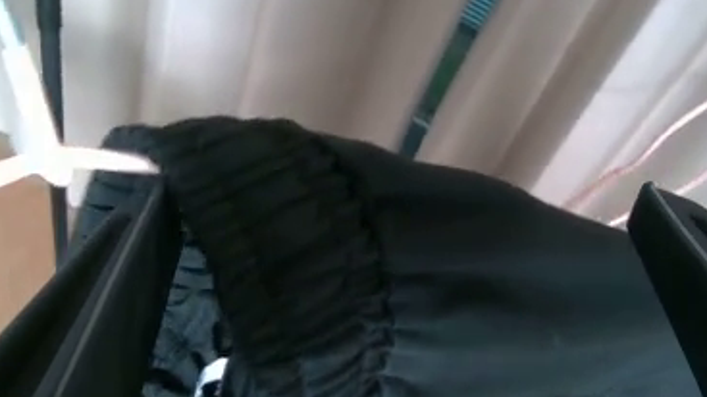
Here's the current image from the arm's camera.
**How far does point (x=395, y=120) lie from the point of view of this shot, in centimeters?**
87.1

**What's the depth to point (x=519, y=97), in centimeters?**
78.0

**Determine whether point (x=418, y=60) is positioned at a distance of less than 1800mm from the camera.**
Yes.

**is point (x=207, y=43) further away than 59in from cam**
No.

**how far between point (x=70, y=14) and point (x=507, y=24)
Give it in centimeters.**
74.1

